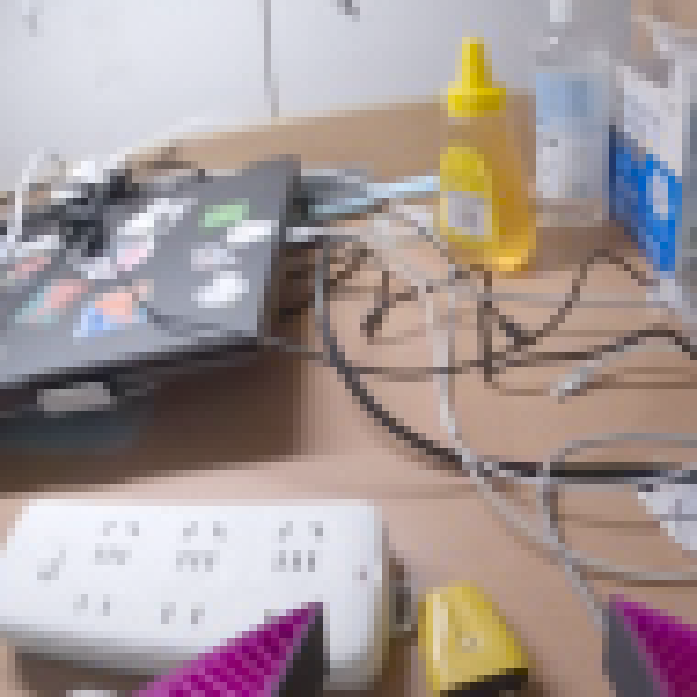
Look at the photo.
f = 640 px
Between the point at 143,157 and the point at 678,47, the more distant from the lens is the point at 143,157.
The actual distance between the point at 473,656 and the point at 678,47 is close to 37.4 cm.
Between the point at 377,62 and the point at 62,443, the lens is nearest to the point at 62,443.
The estimated depth of the point at 40,509 from the camera is 27.7 cm.
The point at 473,656 appears at a camera distance of 19.0 cm.
Measured point to point, the point at 443,194 and the point at 377,62 are 31.8 cm apart.
The camera is separated from the point at 443,194 by 40.6 cm.
